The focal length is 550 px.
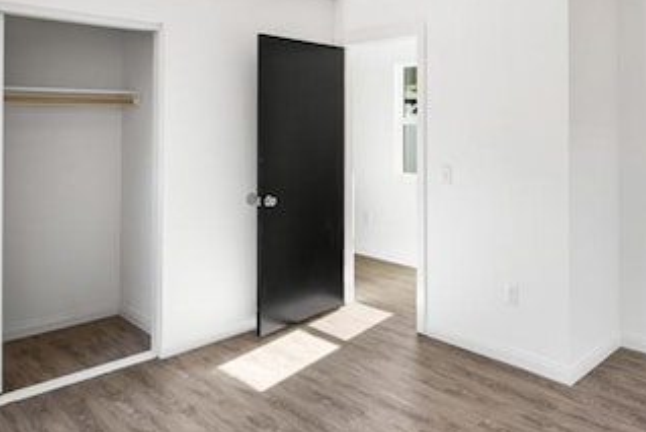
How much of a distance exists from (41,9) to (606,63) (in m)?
3.33

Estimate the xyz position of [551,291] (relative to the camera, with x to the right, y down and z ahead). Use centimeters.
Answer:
(135, 43, 313)

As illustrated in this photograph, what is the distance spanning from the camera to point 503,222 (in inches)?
132

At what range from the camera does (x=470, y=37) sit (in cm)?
333

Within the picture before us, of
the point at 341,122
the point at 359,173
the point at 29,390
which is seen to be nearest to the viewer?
the point at 29,390

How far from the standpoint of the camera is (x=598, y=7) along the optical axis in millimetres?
3040

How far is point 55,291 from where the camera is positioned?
4482 millimetres

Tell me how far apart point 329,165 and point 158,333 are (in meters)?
1.59

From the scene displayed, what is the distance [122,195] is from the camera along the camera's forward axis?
4.57 m

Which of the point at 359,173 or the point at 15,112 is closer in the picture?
the point at 15,112

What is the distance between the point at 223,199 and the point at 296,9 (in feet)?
4.99

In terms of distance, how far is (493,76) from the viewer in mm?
3251

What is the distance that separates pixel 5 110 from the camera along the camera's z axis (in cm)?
404

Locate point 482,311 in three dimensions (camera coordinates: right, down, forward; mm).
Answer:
(1057, 601, 3558)

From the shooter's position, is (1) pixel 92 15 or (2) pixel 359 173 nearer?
(1) pixel 92 15

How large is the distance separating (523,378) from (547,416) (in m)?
0.43

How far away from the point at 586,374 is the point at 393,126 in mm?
3391

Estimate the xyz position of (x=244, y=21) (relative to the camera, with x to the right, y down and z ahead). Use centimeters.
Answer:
(-54, -139, 385)

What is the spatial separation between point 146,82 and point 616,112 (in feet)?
10.7

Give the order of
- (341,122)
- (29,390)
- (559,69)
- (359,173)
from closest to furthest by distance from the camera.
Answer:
(559,69) < (29,390) < (341,122) < (359,173)

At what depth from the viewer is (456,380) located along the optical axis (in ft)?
10.8

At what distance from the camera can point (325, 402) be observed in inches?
124

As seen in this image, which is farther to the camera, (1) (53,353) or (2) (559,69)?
(1) (53,353)
